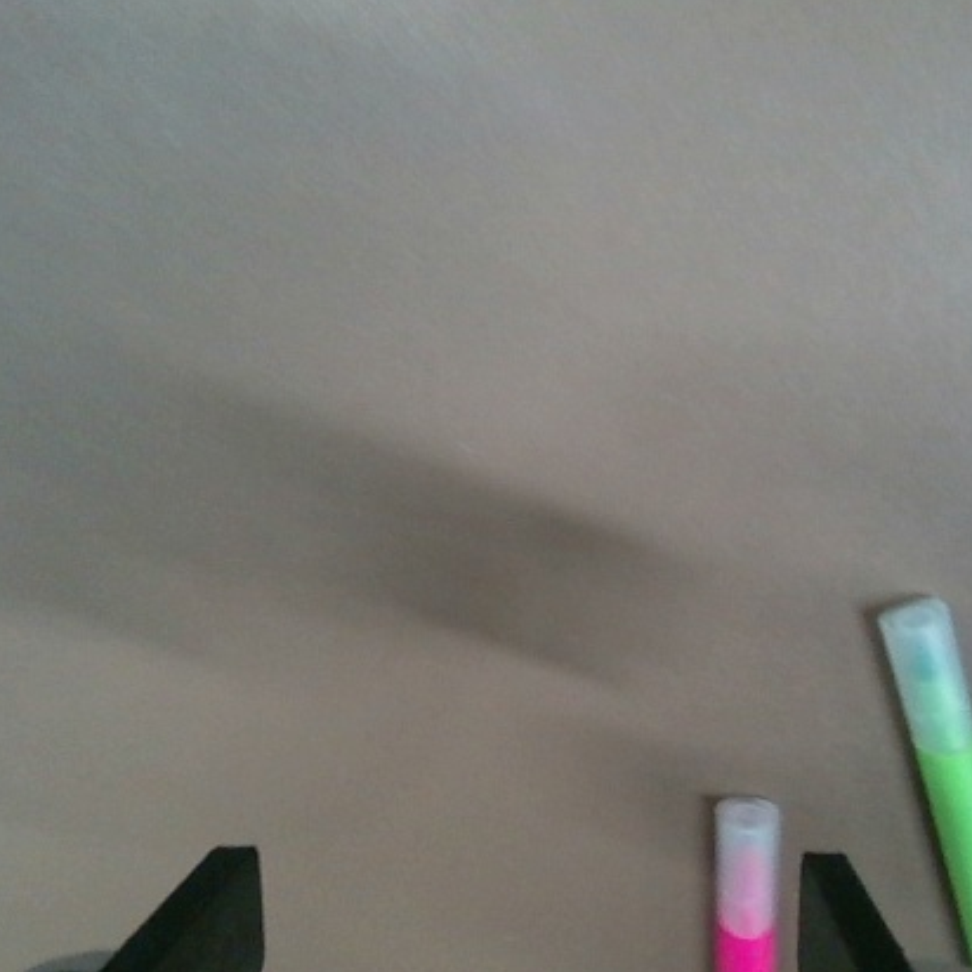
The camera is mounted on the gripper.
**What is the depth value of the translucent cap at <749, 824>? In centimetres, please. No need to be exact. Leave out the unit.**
24

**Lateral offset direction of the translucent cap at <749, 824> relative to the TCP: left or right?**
right

